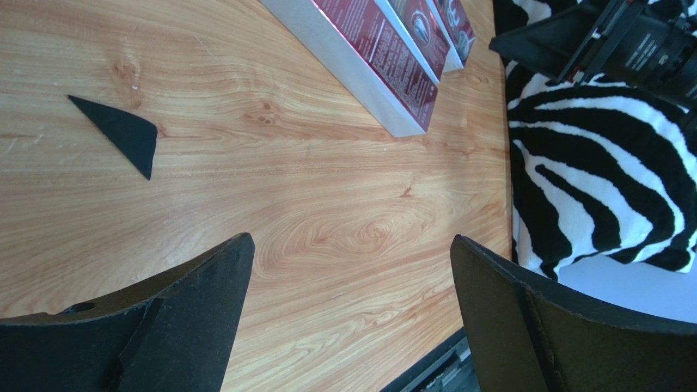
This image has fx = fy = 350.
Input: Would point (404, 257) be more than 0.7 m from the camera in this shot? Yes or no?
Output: no
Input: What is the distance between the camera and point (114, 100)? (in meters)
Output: It's about 0.19 m away.
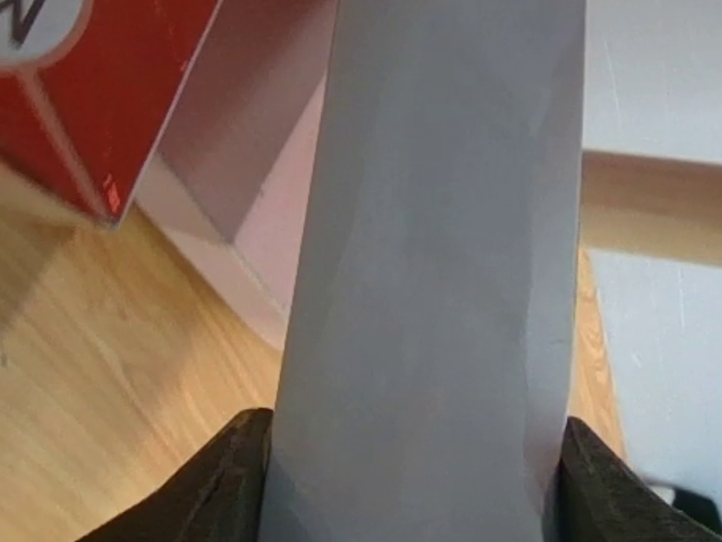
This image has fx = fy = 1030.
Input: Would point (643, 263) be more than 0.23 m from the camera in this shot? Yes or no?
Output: yes
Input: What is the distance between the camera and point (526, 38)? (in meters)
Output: It's about 0.15 m away.
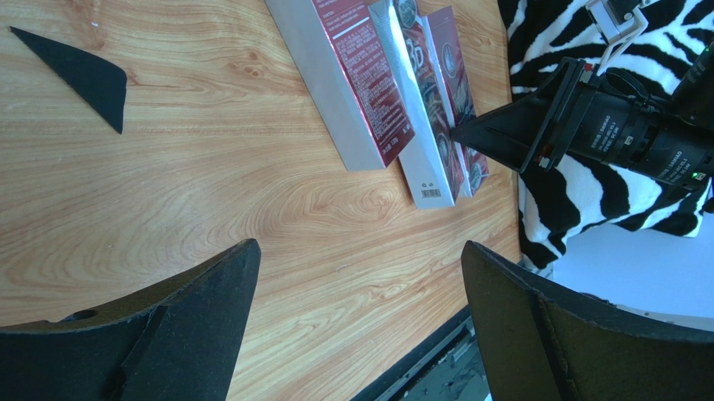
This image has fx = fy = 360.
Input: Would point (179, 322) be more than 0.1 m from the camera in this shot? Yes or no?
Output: no
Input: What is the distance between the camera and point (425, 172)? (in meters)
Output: It's about 0.35 m away.
